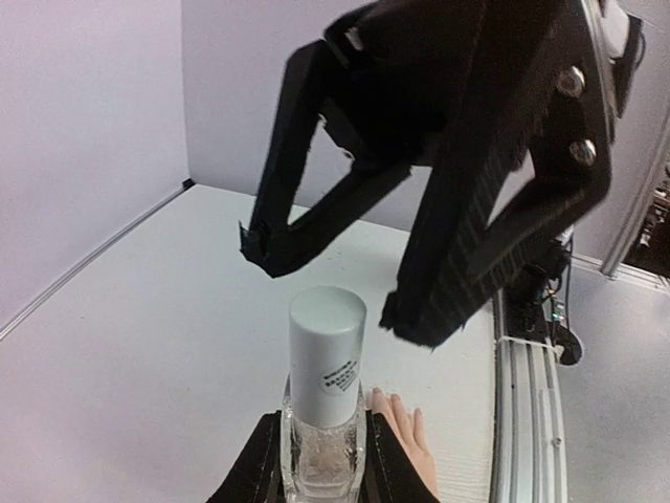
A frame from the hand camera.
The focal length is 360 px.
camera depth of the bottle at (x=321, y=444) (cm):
7.4
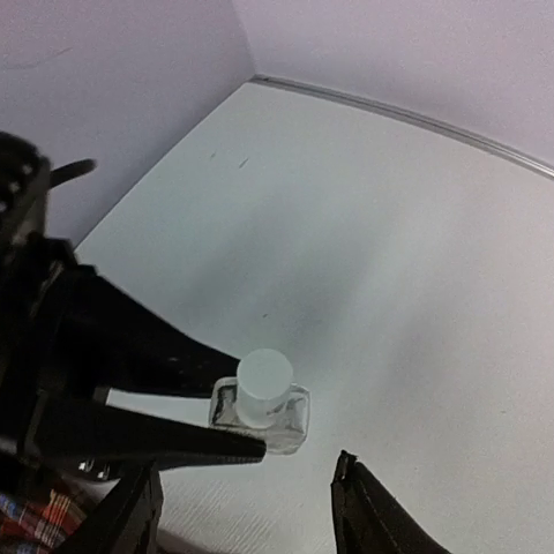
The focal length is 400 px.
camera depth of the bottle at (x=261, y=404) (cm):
10.9
